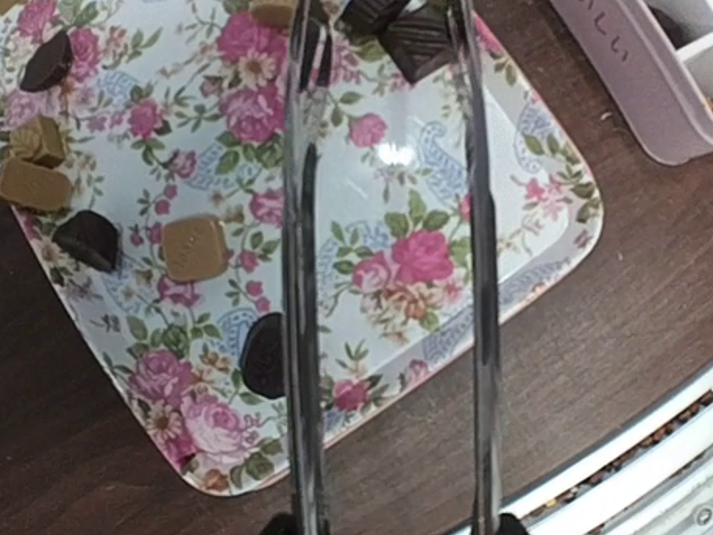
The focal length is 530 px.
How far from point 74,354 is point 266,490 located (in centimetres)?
11.0

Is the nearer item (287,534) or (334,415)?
(287,534)

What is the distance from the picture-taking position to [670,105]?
0.183 m

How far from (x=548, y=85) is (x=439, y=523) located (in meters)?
0.210

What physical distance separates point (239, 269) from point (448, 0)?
5.79 inches

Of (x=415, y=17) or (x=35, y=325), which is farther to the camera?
(x=35, y=325)

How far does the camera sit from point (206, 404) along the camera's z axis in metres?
0.217

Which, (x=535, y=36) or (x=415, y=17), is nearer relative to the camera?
(x=415, y=17)

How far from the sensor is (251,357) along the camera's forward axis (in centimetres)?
20.2

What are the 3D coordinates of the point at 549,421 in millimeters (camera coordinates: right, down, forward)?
(88, 71, 222)

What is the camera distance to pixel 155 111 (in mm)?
215

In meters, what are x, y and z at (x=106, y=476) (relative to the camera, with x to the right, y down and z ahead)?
(-0.123, 0.101, 0.224)

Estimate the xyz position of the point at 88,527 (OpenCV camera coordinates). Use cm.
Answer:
(-13.9, 13.3, 22.4)

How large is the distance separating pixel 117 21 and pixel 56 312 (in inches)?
5.56

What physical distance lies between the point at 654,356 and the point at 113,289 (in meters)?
0.253

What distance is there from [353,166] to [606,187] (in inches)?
4.58

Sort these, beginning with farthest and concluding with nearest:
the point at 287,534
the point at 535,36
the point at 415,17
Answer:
1. the point at 535,36
2. the point at 415,17
3. the point at 287,534

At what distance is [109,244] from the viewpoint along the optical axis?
204 mm

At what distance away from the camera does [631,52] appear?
7.39 inches

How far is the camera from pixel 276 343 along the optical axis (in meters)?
0.201

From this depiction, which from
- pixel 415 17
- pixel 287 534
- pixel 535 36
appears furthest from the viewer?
pixel 535 36

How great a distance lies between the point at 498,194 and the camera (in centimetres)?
21.5

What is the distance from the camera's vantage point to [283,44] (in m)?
0.214
